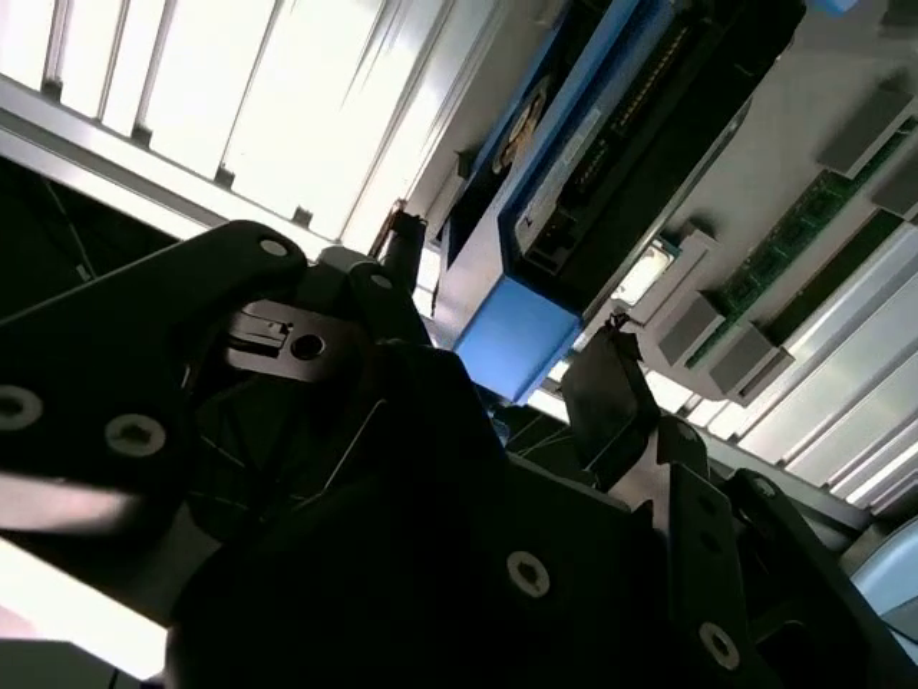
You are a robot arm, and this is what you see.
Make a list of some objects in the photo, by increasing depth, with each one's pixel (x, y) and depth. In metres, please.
- blue black electronic device: [618, 108]; 0.109 m
- light blue plastic object: [507, 335]; 0.125 m
- green memory module: [831, 191]; 0.243 m
- light blue plastic object: [888, 579]; 0.348 m

